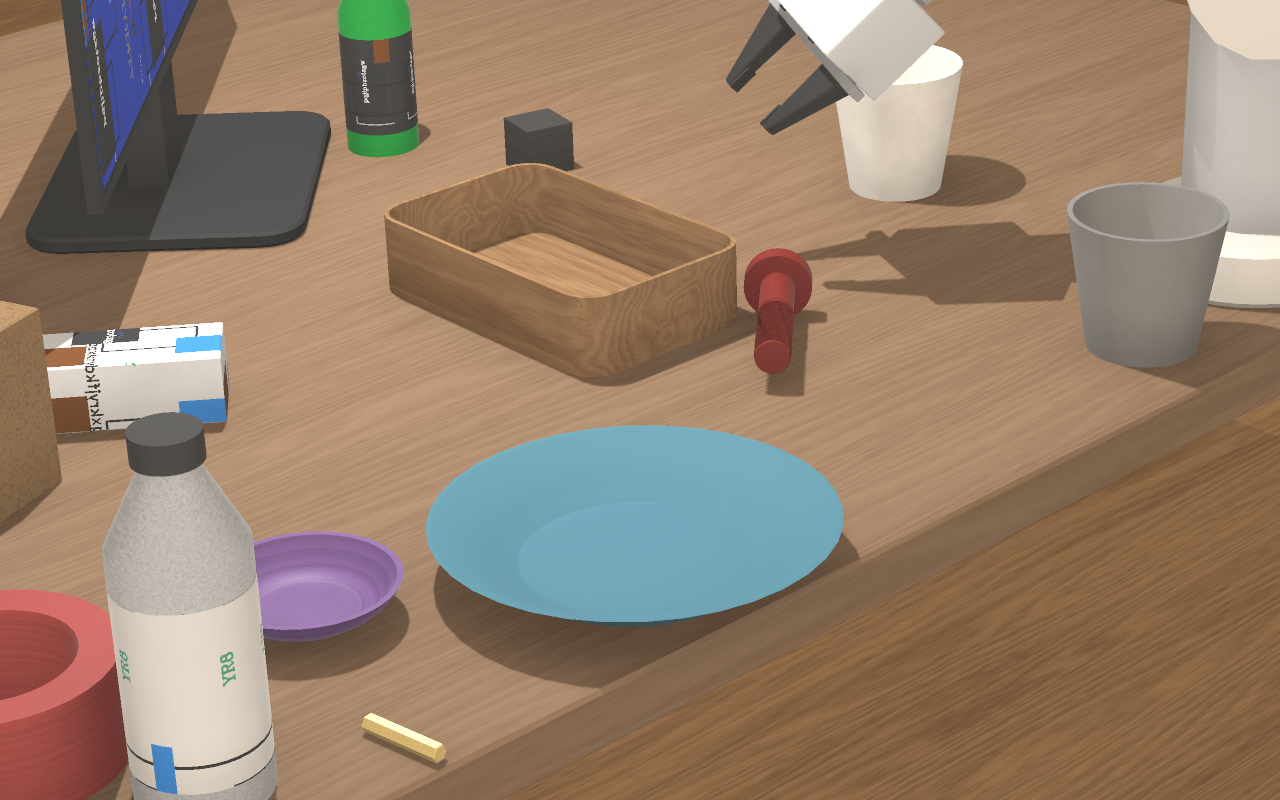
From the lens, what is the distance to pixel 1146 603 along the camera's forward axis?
8.214 feet

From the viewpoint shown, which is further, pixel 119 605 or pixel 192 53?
pixel 192 53

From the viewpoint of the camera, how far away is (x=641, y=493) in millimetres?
1354

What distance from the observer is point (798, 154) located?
178.6 cm

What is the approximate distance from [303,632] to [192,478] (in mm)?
166

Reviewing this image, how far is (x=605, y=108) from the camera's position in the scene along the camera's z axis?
6.158ft

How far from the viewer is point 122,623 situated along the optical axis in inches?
42.78

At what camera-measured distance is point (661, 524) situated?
1328 millimetres

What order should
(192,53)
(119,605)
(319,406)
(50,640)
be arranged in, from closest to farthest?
(119,605) → (50,640) → (319,406) → (192,53)

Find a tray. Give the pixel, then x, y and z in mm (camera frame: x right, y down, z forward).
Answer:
[568,256], at (-42, -84, 1636)

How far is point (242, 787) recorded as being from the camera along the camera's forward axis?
111.8 cm

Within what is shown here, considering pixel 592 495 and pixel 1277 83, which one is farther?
pixel 1277 83

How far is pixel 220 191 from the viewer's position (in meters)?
1.730

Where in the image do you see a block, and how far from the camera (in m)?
[539,139], 1.752 m

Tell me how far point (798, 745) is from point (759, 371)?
34.46 inches

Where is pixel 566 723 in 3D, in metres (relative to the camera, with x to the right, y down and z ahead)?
(-0.032, 0.139, 1.191)

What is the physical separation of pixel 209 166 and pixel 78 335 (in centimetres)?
32.4

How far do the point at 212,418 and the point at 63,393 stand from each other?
7.7cm

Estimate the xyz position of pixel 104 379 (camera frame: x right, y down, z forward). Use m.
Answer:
(-0.277, -0.011, 1.436)
